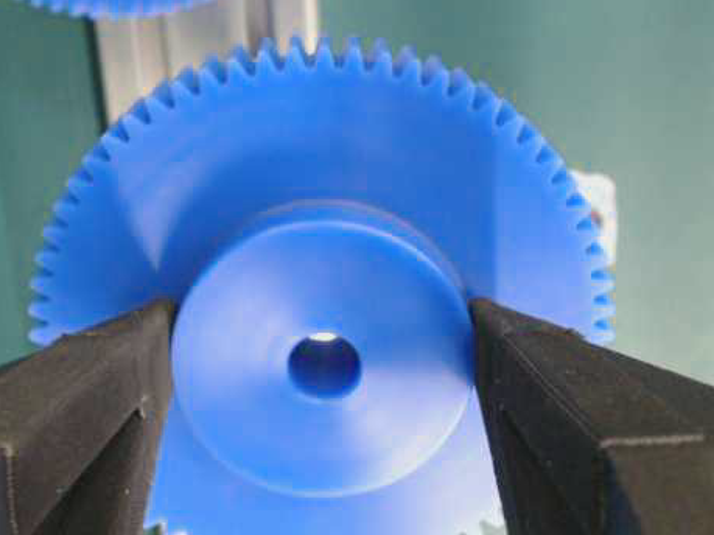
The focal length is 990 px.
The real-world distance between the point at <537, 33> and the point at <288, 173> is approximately 164 millimetres.
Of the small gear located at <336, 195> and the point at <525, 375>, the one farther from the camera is the small gear located at <336, 195>.
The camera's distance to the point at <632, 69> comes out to 305 millimetres.
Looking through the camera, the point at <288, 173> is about 162 millimetres away.
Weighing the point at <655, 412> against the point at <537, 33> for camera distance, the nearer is the point at <655, 412>.
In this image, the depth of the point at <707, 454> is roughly 96 millimetres.
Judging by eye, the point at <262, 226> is 155 millimetres from the camera.
